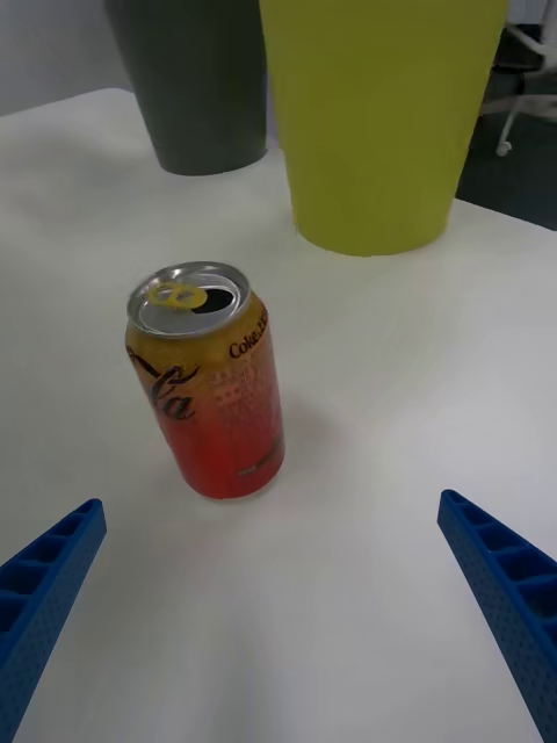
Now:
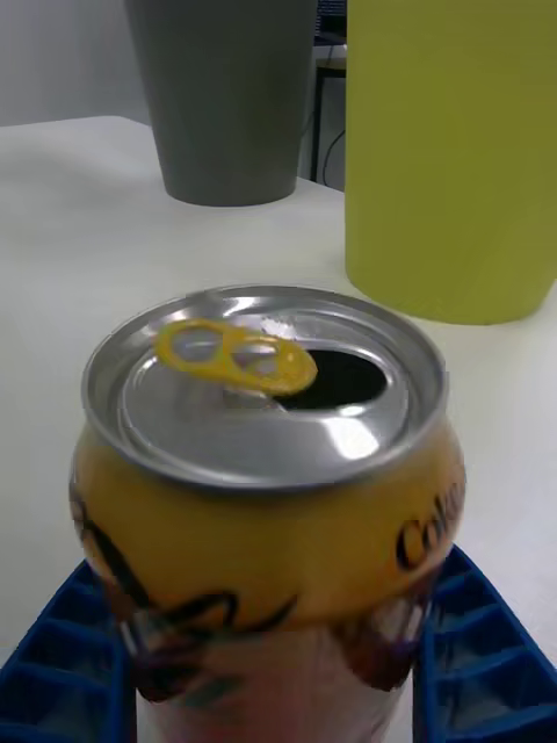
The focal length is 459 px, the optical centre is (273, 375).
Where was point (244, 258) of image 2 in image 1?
[220, 219]
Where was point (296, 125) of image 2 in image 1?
[257, 99]
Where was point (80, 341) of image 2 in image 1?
[105, 294]
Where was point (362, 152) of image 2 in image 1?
[289, 135]
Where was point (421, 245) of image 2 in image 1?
[337, 201]
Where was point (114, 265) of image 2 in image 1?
[122, 235]
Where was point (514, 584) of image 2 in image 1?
[367, 408]
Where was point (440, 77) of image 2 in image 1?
[323, 85]
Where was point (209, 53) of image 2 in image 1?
[176, 52]
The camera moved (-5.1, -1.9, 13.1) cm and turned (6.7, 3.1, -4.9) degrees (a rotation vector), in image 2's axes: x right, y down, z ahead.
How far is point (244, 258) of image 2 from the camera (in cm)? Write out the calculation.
In image 1: (220, 219)
Lens distortion: small
Without the rotation = (220, 219) rotated by (-6.7, -3.1, 4.9) degrees = (208, 271)
Shift in x = 208 - 244 = -36 px
Pixels from centre = 208 - 273 = -65 px
Depth = (focal length * move right - pixels from centre * move ahead) / shift = (459 * (-5.1) - (-65) * 13.1) / (-36) = (-2340.9 - (-851.5)) / (-36) = -1489.4 / (-36) = 41.4 cm
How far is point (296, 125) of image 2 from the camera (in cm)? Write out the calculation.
In image 1: (257, 99)
Lens distortion: small
Without the rotation = (257, 99) rotated by (-6.7, -3.1, 4.9) degrees = (254, 166)
Shift in x = 254 - 296 = -42 px
Pixels from centre = 254 - 273 = -19 px
Depth = (focal length * move right - pixels from centre * move ahead) / shift = (459 * (-5.1) - (-19) * 13.1) / (-42) = (-2340.9 - (-248.9)) / (-42) = -2092 / (-42) = 49.8 cm
